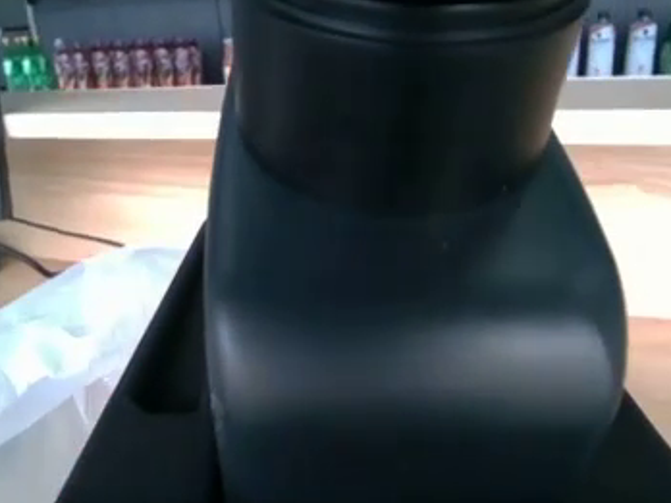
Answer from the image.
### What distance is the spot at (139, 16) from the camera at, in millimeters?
2035

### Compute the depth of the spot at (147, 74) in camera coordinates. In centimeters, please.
190.8

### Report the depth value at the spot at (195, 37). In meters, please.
2.022

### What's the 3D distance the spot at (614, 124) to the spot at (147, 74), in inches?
69.9

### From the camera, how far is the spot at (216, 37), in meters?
2.002

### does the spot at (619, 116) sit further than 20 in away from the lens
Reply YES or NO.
NO

